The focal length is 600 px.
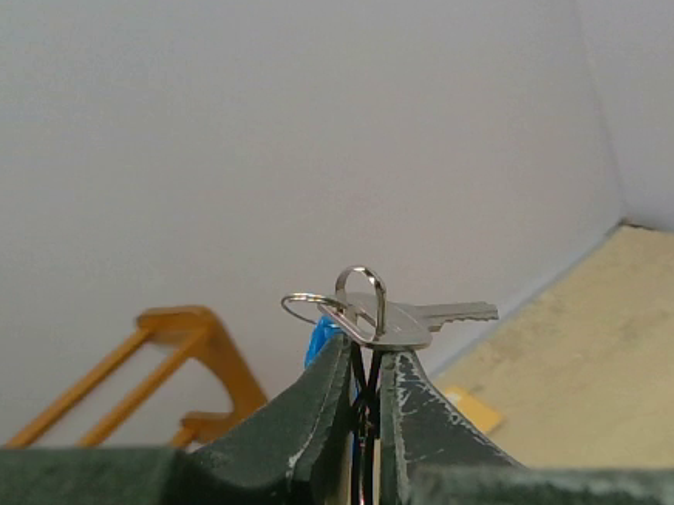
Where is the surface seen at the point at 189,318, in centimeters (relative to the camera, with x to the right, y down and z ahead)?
(-13.0, 5.9, 55.1)

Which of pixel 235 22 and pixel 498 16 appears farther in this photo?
pixel 498 16

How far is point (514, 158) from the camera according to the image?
85.9cm

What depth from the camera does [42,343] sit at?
64.8 centimetres

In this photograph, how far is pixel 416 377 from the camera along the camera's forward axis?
10.9cm

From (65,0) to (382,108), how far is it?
0.360 m

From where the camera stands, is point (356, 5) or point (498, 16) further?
point (498, 16)

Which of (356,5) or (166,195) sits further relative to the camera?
(356,5)

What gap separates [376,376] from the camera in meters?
0.118

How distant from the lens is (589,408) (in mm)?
648

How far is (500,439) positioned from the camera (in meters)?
0.668

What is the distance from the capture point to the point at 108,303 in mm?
668

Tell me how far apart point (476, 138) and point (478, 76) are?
8.4cm

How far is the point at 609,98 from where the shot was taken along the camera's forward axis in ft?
2.919

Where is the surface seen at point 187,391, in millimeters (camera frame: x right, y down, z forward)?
(-168, 158, 709)

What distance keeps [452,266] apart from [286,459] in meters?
0.788

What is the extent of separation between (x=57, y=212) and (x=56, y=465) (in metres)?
0.655
